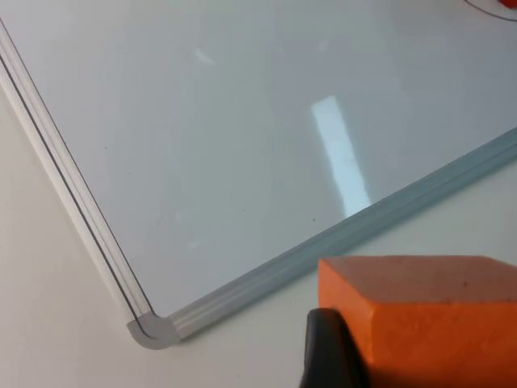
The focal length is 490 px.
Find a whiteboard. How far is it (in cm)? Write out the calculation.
Location: (234, 131)
Edges: (63, 168), (492, 168)
Size in the image = 492 − 63 = 429 px
True size ≈ 29.1 cm
Depth = focal length × true size ÷ size in the image = 490 × 29.1 ÷ 429 = 33.2 cm
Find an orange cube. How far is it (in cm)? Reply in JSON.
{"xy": [431, 319], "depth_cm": 9.2}
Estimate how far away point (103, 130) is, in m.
0.312
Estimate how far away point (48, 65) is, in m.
0.310
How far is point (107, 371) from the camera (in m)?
0.300
